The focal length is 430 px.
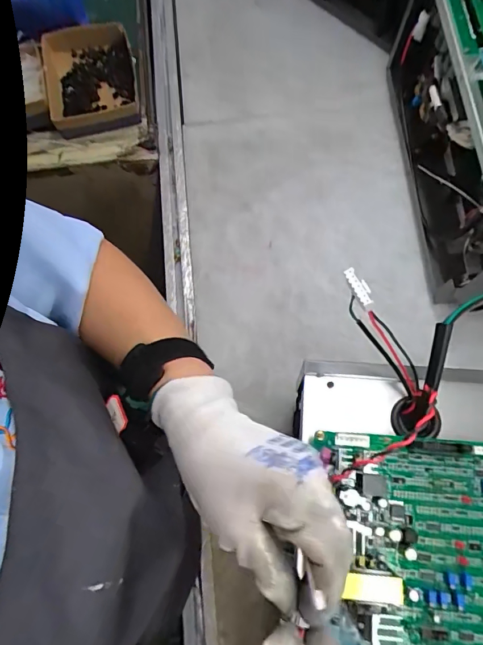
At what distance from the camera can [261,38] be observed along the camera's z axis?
0.757 meters

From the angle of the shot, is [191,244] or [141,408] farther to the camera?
[191,244]

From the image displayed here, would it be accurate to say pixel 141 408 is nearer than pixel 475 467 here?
Yes

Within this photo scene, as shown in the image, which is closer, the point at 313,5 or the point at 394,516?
the point at 394,516

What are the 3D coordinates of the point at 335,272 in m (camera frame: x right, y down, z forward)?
(0.131, -0.070, 0.605)

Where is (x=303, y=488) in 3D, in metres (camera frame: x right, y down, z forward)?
(0.032, 0.085, 0.223)

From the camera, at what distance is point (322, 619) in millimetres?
222

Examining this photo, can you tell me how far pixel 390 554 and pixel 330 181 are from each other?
517mm

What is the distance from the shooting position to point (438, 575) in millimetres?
329

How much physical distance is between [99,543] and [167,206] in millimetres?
514

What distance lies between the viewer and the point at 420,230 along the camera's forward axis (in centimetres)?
61.9

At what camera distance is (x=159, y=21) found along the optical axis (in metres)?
0.739

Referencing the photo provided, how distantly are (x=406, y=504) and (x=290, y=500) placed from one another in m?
0.174

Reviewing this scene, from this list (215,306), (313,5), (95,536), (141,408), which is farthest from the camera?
(313,5)

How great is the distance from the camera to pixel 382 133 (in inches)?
26.77

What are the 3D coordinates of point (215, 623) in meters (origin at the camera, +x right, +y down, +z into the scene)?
(-0.030, 0.350, 0.504)

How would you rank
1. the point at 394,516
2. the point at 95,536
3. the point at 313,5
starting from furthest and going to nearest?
the point at 313,5 → the point at 394,516 → the point at 95,536

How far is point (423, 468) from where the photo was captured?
0.354m

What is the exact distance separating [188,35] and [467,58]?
51.5 cm

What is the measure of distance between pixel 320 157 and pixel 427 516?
53.5 centimetres

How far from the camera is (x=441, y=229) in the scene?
1.939 ft

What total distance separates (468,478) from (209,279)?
0.407 m

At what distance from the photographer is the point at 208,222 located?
651 millimetres
